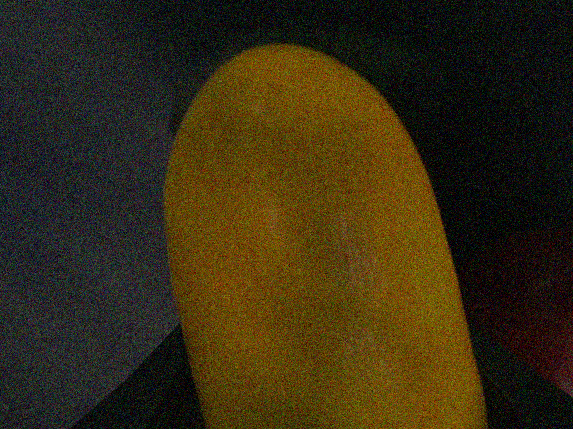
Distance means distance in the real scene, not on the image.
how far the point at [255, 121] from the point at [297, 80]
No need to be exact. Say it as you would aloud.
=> one centimetre
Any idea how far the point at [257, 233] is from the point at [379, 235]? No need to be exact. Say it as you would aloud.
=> two centimetres
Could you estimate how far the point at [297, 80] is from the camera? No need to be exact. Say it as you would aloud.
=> six centimetres
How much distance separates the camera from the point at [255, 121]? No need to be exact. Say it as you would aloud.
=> six centimetres
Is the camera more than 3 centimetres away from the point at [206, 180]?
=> yes
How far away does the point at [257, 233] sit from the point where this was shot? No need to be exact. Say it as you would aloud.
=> six centimetres
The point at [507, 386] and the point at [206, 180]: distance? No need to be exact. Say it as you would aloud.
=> seven centimetres
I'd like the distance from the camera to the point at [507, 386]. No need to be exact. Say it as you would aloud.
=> seven centimetres
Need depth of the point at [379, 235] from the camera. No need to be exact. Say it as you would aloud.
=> six centimetres
